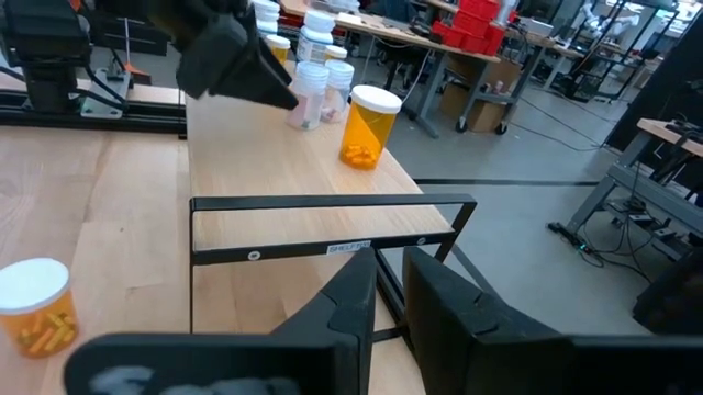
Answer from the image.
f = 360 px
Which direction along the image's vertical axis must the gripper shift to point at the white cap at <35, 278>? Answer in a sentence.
In the gripper's camera frame, the direction toward the white cap at <35, 278> is down.

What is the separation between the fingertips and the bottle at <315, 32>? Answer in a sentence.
Measured from the fingertips, the bottle at <315, 32> is 0.435 meters away.

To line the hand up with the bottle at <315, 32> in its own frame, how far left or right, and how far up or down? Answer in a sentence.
It's 0.060 meters left and 0.098 meters up in the gripper's frame.

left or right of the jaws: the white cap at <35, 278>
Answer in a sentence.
In the photo, the white cap at <35, 278> is found to the left of the gripper.

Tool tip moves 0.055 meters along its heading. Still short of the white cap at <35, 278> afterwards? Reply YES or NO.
YES

